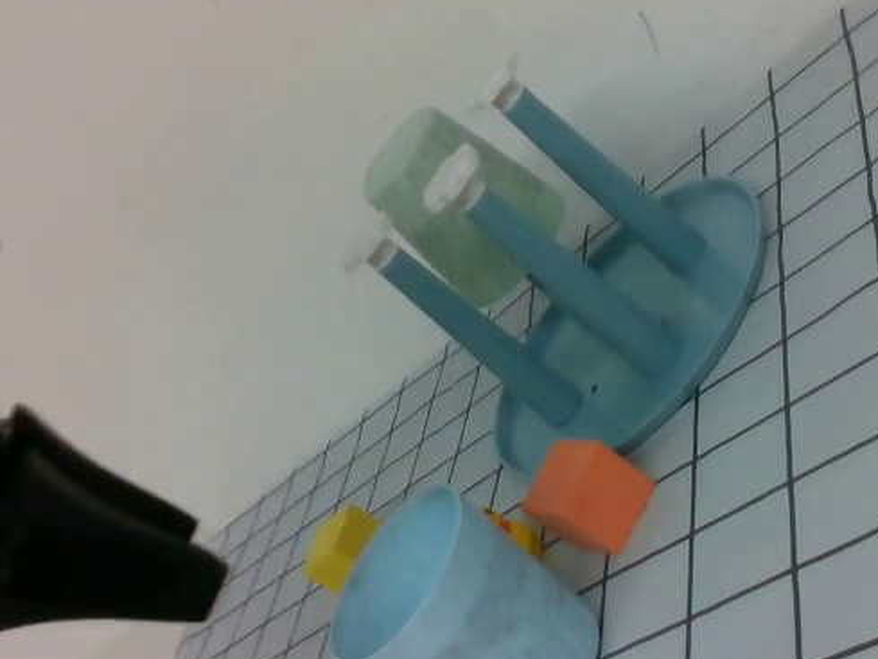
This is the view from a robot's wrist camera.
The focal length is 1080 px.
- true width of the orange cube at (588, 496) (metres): 0.043
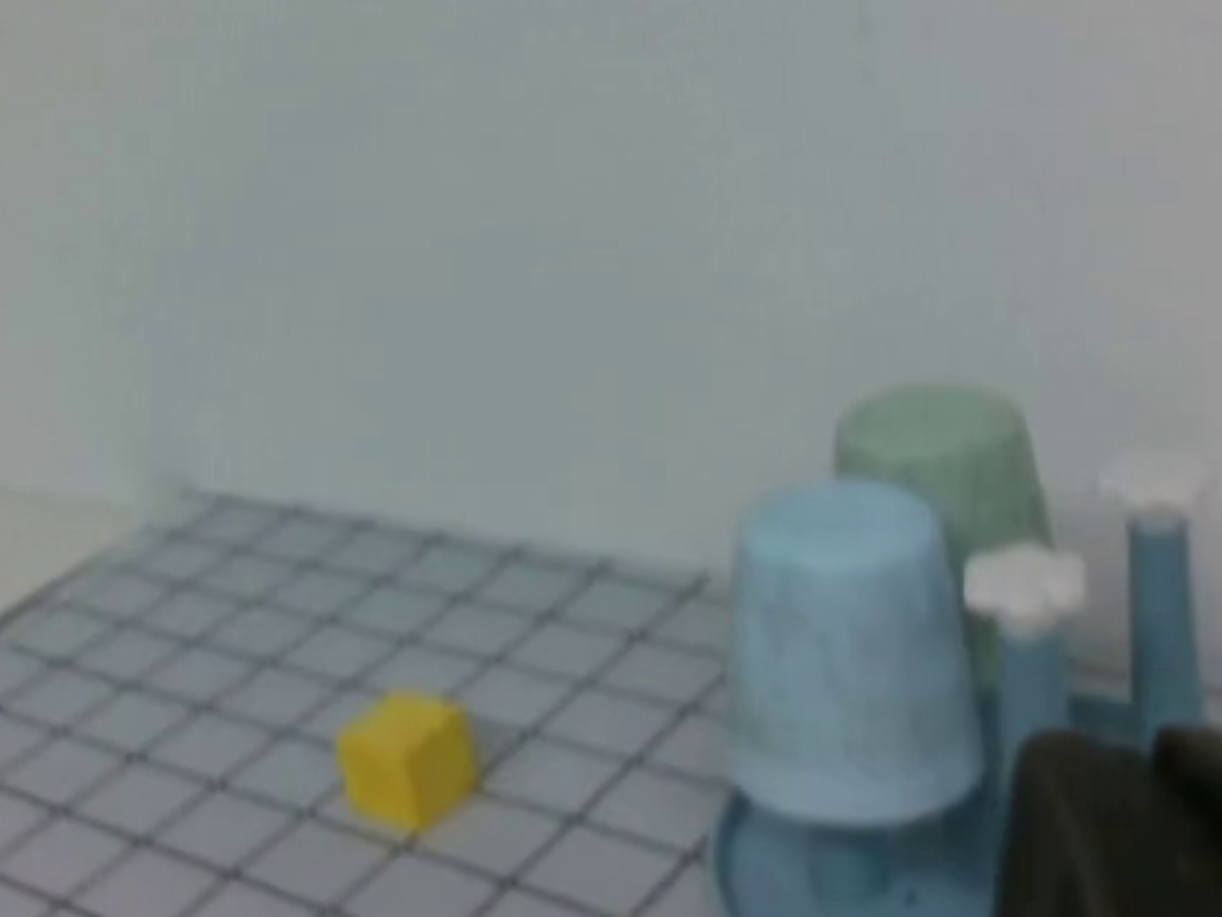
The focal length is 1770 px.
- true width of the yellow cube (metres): 0.042
